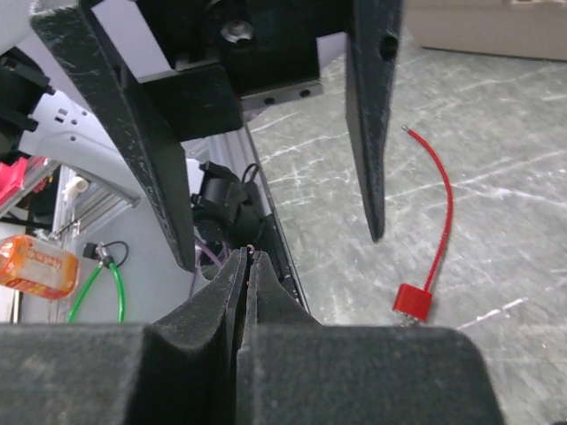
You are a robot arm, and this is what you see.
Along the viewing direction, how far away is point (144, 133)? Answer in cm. Point (144, 133) sits about 16.4 cm away.
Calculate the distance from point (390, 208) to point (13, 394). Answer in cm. Straight line: 50.1 cm.
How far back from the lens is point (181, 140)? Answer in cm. It's 21.3 cm away.
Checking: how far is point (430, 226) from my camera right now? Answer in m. Depth: 0.465 m.
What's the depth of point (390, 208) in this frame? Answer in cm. Close to 50.3 cm.
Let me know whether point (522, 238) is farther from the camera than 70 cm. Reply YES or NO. NO.
